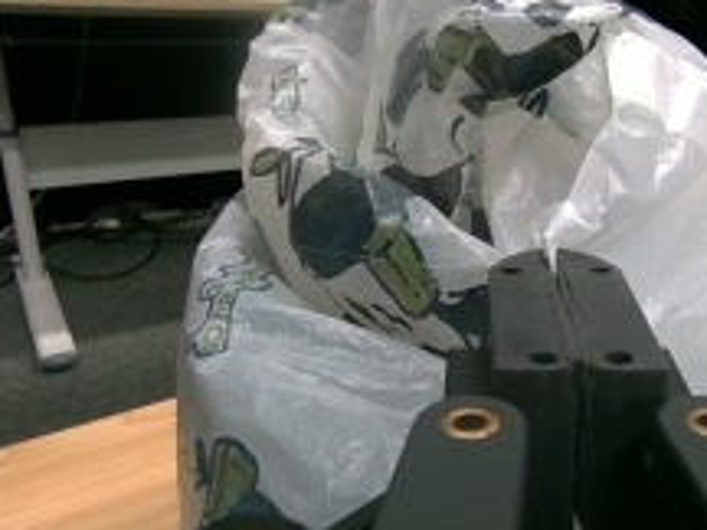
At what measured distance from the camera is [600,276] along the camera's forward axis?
10.5cm

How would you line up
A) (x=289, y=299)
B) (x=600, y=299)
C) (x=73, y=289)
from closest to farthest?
1. (x=600, y=299)
2. (x=289, y=299)
3. (x=73, y=289)

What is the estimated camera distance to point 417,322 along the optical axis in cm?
14.2

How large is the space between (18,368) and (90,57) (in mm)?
753

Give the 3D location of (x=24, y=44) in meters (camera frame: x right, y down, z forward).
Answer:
(-0.694, -0.476, 1.671)

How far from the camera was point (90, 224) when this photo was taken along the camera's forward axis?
6.702ft

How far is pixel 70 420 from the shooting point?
4.614 feet

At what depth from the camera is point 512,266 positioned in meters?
0.11

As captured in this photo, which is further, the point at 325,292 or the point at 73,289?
the point at 73,289

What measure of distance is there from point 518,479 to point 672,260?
0.11 meters

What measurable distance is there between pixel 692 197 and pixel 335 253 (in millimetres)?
81

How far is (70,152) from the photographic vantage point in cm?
172.7

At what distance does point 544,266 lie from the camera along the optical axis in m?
0.11

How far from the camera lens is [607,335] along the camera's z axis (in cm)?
8.4

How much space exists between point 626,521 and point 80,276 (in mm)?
1897

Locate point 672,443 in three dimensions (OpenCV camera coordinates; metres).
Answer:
(0.032, 0.018, 0.066)

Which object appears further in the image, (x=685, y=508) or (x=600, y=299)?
(x=600, y=299)

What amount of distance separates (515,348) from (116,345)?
161.6cm

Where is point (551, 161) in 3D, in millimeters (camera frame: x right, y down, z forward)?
(43, -23, 150)

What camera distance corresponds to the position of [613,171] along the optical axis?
14.6 centimetres

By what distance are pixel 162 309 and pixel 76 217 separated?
0.47m

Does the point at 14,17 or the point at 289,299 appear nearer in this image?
the point at 289,299

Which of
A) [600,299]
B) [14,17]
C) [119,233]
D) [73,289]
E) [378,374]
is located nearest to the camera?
[600,299]
